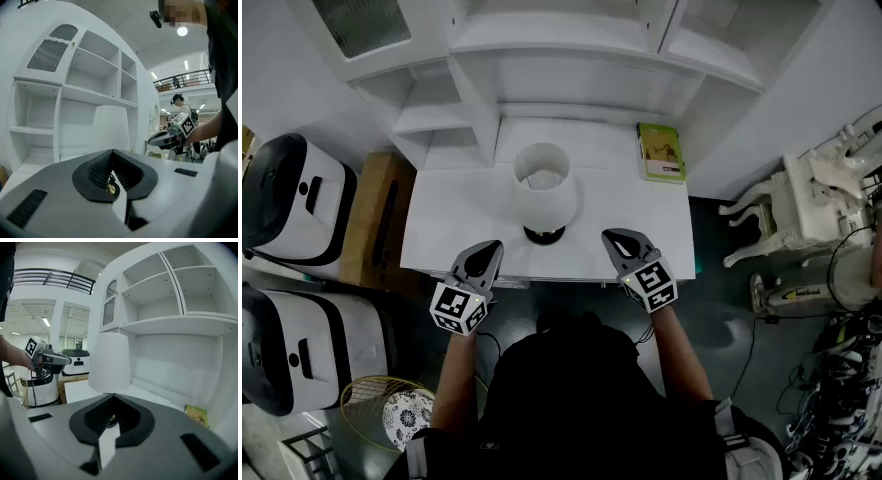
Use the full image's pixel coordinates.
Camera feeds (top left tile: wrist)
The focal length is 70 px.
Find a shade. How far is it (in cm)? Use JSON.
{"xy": [110, 127], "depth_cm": 19.9}
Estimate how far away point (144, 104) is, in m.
1.348
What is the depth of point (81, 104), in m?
0.596
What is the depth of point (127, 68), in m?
0.841
